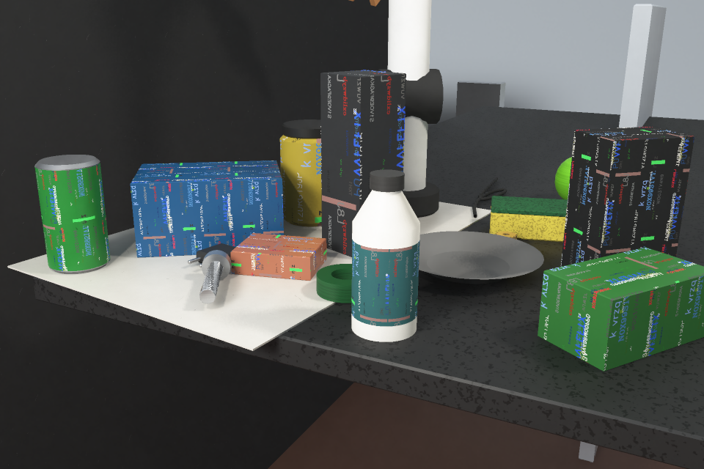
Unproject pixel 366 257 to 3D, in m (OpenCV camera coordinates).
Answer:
(0.012, 0.020, 0.595)

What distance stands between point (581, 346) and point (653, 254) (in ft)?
0.440

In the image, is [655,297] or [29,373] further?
[29,373]

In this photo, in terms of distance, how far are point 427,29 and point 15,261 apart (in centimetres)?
72.8

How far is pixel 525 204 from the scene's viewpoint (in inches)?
35.84

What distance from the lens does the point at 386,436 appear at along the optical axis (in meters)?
2.069

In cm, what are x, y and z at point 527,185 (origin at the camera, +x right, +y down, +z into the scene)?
(29.9, -8.4, 118.1)

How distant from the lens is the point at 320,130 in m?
0.898

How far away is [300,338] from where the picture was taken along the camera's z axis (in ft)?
2.027

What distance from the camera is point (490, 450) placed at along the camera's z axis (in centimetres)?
200.6

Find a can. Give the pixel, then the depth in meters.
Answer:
[72,213], 0.739 meters

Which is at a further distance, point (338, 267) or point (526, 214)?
point (526, 214)

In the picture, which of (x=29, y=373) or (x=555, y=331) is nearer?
(x=555, y=331)

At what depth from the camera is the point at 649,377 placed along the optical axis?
1.824 feet

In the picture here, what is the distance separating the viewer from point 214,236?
821mm

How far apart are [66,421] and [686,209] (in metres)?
1.095

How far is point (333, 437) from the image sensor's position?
206.4 centimetres

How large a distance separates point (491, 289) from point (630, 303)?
192 millimetres
